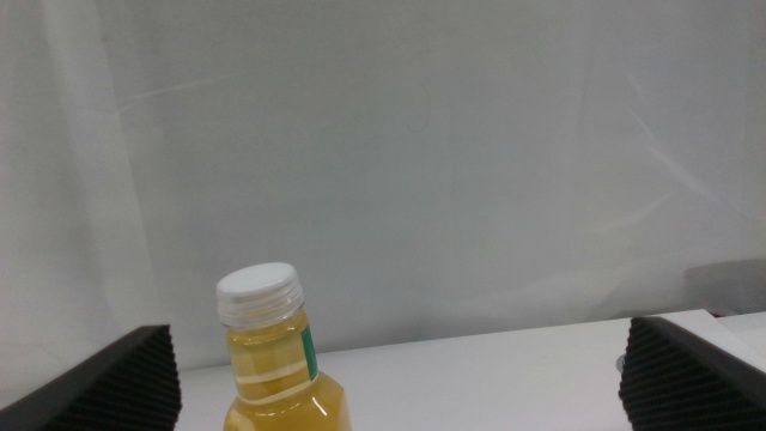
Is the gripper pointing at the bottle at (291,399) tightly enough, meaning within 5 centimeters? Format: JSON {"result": false}
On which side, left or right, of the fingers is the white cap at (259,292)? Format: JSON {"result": "left"}
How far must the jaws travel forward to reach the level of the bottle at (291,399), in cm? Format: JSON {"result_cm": 10.3}
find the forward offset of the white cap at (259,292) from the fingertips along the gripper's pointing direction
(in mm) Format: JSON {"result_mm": 111}
